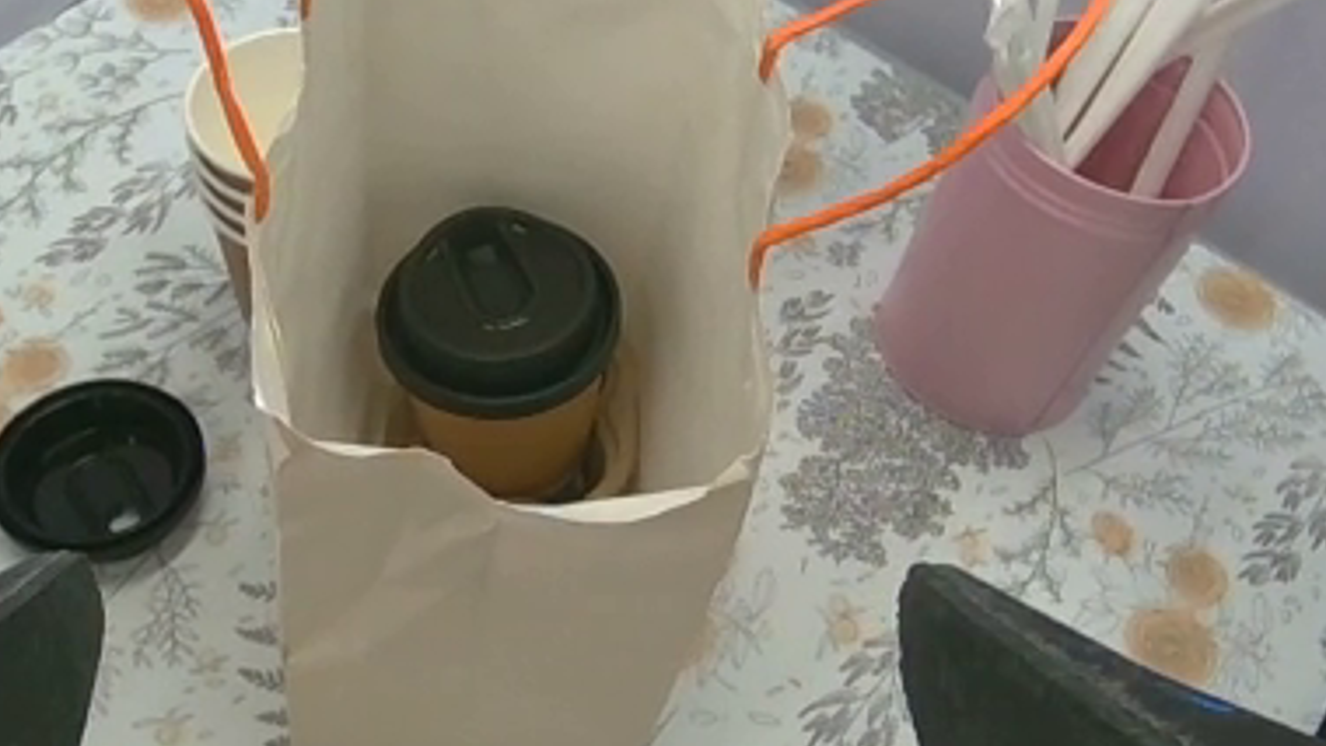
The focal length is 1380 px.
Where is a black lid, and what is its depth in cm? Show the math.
Location: (502, 316)
Edges: (379, 311), (617, 311)
Size in the image = 617 - 379 = 238 px
Real size: about 8.5 cm
Distance = focal length * real size / size in the image = 1380 * 8.5 / 238 = 49.3 cm
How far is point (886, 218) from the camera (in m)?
0.709
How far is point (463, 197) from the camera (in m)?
0.518
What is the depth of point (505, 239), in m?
0.501
